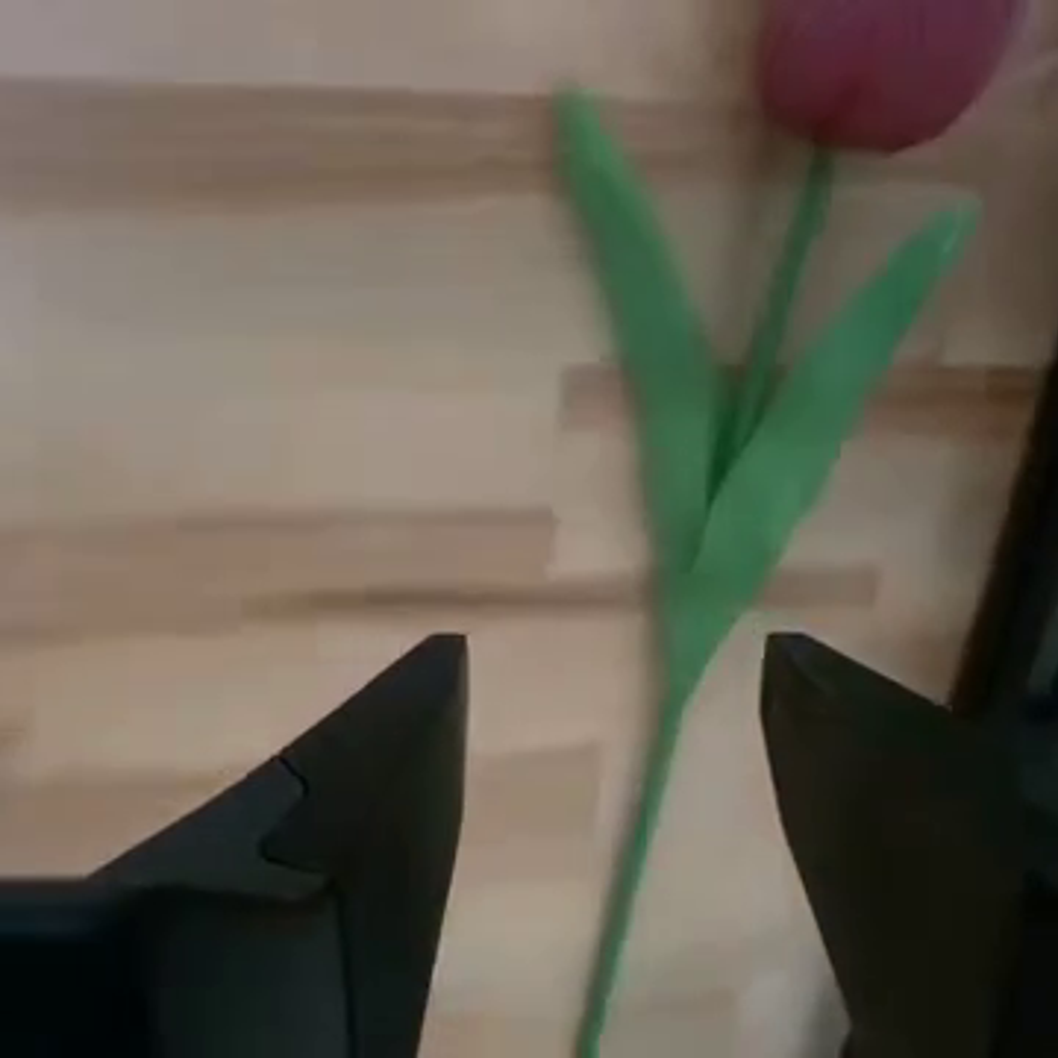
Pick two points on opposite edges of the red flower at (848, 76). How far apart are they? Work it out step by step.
Actual span: about 3.2 cm
Edge pixels: (759, 76), (988, 76)
Span in pixels = 988 - 759 = 229 px
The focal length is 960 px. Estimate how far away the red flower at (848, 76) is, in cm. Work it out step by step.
Distance = focal length * actual span / span in pixels = 960 * 3.2 / 229 = 13.4 cm
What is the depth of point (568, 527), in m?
0.182
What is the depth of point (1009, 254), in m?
0.167
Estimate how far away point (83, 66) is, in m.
0.135
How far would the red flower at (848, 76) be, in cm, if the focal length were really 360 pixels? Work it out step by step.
Distance = focal length * actual span / span in pixels = 360 * 3.2 / 229 = 5.0 cm
